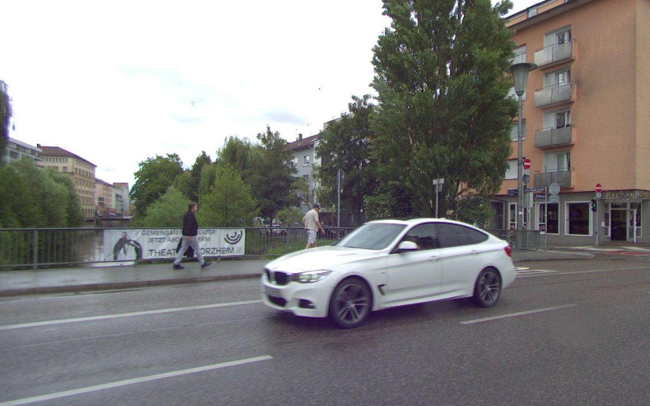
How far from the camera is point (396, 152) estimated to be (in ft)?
86.2

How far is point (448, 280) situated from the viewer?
693 cm

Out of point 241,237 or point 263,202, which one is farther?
point 263,202

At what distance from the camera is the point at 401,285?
6472mm

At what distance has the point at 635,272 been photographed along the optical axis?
40.9ft

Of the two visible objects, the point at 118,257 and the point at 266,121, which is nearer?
the point at 118,257

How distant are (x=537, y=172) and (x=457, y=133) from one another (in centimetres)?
1153

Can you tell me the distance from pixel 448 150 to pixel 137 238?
1755 cm

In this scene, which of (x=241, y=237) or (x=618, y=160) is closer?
(x=241, y=237)

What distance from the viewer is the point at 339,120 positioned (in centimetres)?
3318

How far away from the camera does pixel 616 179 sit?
91.0 ft

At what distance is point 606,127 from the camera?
2827cm

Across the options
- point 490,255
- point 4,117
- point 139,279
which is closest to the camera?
point 490,255

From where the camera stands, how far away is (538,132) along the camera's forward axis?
1245 inches

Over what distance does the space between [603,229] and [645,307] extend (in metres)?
26.4

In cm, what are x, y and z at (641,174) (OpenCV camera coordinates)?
(2044, -178, 2788)

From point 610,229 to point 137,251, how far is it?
108 ft

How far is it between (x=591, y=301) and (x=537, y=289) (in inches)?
46.6

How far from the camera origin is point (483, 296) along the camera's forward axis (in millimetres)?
7935

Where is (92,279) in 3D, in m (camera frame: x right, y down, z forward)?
(-5.02, 1.59, 9.13)

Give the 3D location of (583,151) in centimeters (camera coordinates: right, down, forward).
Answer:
(1768, -342, 2954)

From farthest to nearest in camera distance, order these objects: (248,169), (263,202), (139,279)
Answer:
1. (248,169)
2. (263,202)
3. (139,279)

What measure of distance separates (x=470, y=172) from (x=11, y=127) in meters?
32.0
